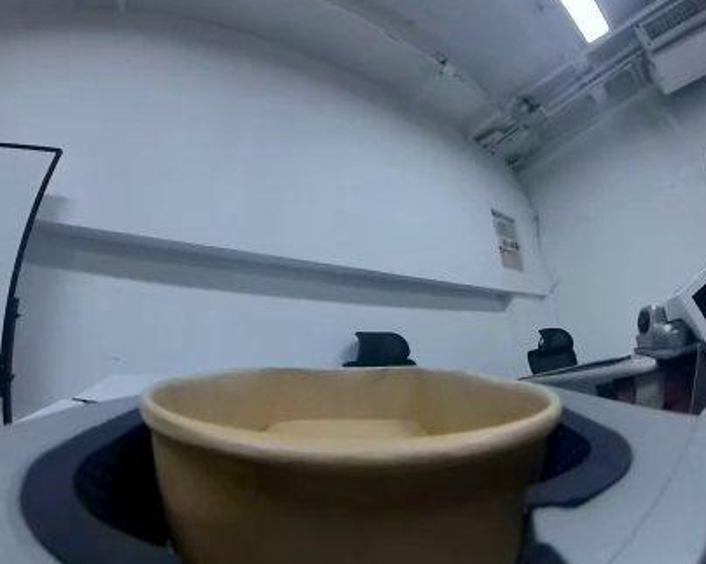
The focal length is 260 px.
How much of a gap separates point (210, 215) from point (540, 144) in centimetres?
322.9

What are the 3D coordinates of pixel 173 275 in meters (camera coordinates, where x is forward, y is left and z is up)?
(1.037, 0.795, 0.023)

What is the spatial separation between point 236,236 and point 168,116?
74.2cm

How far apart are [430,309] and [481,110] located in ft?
6.360

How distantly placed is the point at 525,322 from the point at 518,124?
1.870 metres

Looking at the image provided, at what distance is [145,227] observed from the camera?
34.94 inches

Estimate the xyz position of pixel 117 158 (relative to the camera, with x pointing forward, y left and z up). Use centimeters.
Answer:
(85.5, 104.1, 53.6)

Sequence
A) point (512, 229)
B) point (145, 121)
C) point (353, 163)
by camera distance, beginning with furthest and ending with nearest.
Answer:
point (512, 229)
point (353, 163)
point (145, 121)

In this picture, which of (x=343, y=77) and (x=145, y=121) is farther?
(x=343, y=77)

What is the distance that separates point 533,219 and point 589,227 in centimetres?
62.7

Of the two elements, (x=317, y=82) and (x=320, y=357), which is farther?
(x=317, y=82)

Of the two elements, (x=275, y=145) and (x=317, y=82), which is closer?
(x=275, y=145)

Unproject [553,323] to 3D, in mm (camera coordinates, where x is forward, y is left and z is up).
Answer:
(2357, -2065, -457)

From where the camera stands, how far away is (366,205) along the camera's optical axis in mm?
1461

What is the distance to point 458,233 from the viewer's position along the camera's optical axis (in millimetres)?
1831

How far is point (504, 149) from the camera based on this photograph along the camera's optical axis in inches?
95.87

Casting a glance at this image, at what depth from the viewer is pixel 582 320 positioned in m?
2.094

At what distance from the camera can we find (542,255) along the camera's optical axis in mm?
2482

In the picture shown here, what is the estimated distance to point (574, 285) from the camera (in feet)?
7.176

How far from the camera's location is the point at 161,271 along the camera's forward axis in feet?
3.319

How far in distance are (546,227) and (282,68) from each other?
2.881 m

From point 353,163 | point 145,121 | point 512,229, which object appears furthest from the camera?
point 512,229

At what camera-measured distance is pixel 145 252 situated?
3.237 ft
